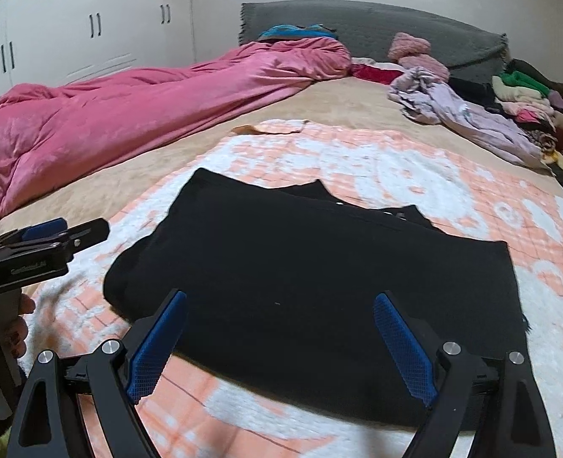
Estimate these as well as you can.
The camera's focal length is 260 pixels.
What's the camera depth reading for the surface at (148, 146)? 0.540 m.
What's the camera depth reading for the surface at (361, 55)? 1.483 m.
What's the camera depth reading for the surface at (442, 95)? 0.713 m.
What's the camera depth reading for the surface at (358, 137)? 0.541 m.
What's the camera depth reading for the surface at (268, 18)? 1.603 m.
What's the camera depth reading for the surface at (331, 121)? 0.641 m.
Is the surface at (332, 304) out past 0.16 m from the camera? Yes.
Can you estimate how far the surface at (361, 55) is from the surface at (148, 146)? 1.666 m.
